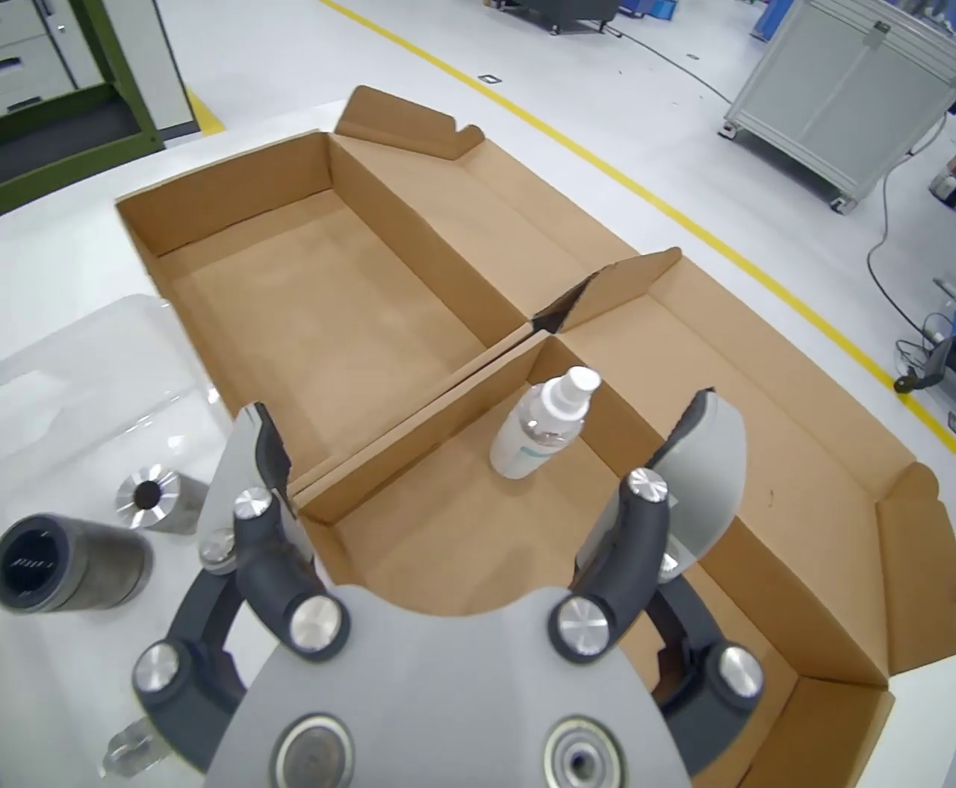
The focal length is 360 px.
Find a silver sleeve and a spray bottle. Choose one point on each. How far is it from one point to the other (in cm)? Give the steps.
Silver sleeve: at (153, 498), depth: about 21.5 cm
Spray bottle: at (540, 428), depth: about 20.1 cm
Gap in the image plane: about 23.6 cm
Depth gap = 21.5 - 20.1 = 1.4 cm
Total distance = sqrt(gap in the image plane^2 + depth gap^2) = sqrt(23.6^2 + 1.4^2) = 23.6 cm
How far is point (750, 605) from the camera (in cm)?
24.4
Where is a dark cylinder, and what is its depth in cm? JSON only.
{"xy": [71, 570], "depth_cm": 17.5}
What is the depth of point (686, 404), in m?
0.28
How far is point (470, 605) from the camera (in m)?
0.24
